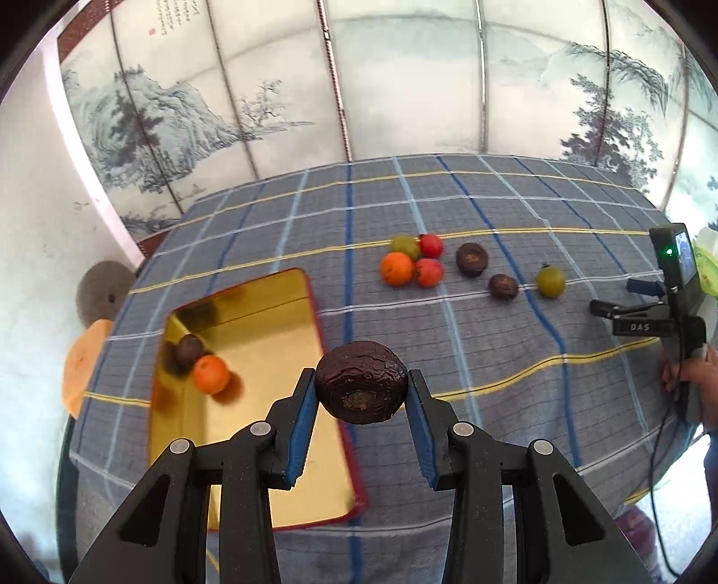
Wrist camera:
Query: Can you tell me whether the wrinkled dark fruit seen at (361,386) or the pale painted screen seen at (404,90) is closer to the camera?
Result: The wrinkled dark fruit.
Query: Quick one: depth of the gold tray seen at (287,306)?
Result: 0.313 metres.
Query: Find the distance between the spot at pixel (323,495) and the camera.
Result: 0.179 metres.
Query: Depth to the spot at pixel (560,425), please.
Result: 0.178 metres.
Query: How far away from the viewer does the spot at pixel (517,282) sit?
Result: 0.291 metres.
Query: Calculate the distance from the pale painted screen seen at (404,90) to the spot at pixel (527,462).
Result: 0.980 metres.
